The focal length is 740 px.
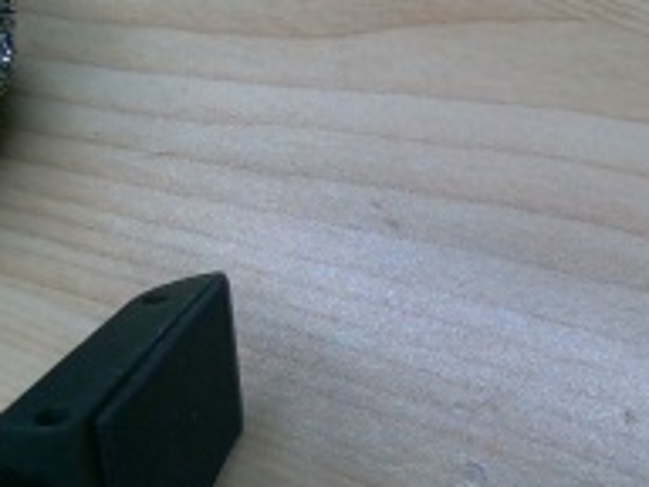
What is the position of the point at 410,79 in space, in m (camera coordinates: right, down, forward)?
(0.016, -0.029, 0.134)

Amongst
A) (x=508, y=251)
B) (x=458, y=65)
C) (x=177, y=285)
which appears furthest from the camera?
(x=458, y=65)

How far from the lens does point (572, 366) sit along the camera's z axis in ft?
0.335

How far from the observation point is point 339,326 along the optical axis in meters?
0.111

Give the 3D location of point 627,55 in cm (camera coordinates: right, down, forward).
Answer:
(5.6, -3.5, 13.0)

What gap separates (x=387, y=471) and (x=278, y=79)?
0.243 feet

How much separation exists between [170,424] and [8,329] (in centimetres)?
5.4

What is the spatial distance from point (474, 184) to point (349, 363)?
0.037 m

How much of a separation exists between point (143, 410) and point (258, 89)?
0.079 metres

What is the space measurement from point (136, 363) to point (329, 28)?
8.9 cm

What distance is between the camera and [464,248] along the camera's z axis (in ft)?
0.377

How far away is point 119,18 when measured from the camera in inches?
5.97

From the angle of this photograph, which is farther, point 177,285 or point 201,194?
point 201,194

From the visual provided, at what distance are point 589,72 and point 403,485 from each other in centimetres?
8.1

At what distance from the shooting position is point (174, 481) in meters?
0.077

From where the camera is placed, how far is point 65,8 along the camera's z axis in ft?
0.508

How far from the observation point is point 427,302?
0.111m

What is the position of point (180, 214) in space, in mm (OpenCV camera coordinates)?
(-22, -4, 126)

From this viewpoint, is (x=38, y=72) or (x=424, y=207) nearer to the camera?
(x=424, y=207)

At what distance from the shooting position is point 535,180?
0.119 metres

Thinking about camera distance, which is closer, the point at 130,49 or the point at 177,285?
the point at 177,285

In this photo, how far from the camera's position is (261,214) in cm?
12.4

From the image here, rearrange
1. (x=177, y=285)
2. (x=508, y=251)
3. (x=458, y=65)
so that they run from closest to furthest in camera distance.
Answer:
(x=177, y=285)
(x=508, y=251)
(x=458, y=65)
